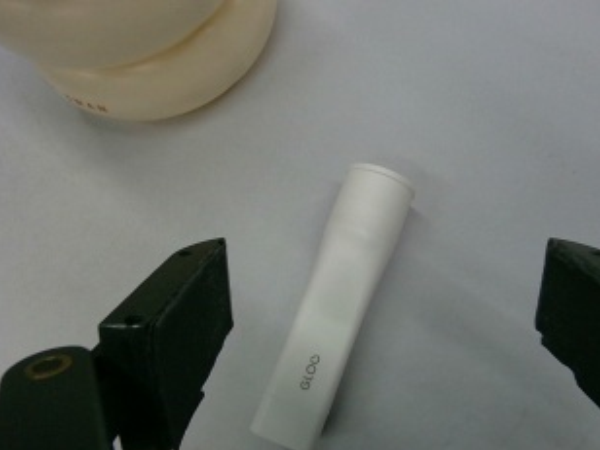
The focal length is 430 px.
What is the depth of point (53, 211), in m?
0.169
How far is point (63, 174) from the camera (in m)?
0.173
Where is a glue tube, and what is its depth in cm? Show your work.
Position in the image: (339, 300)
Edges: (278, 443), (387, 170)
Size in the image = sqrt((387 - 278)**2 + (443 - 170)**2) = 294 px
Actual size ~ 9.5 cm
Depth = focal length * actual size / size in the image = 430 * 9.5 / 294 = 13.9 cm
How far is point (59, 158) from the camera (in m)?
0.175
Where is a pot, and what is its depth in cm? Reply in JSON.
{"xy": [117, 53], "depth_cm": 13.3}
